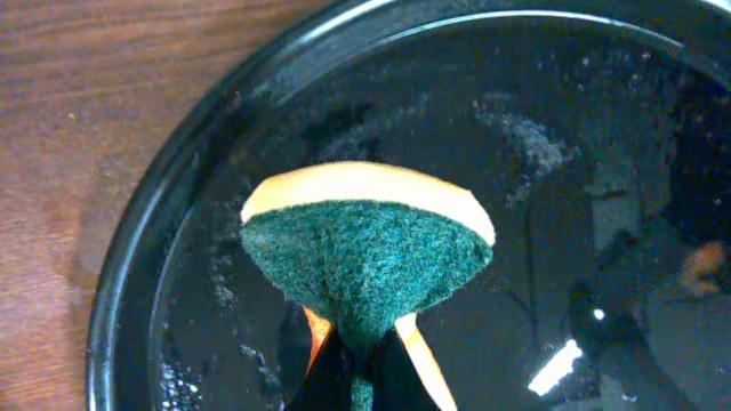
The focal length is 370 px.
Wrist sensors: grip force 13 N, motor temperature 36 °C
**What's the length of the vector from pixel (130, 388) to pixel (692, 57), in m?**
That's roughly 0.287 m.

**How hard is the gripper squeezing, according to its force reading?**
13 N

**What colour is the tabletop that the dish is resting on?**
The tabletop is brown.

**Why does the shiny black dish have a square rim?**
The black dish's rim is actually curved, not square.

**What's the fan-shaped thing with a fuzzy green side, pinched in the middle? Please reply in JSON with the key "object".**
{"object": "sponge"}

**Camera-to-pixel (291, 154) range, in m?**
About 0.157 m.

**Less than 0.05 m between the lens and the green-faced sponge seen at (368, 257)? (yes/no)**
no

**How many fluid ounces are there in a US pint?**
16 fluid ounces

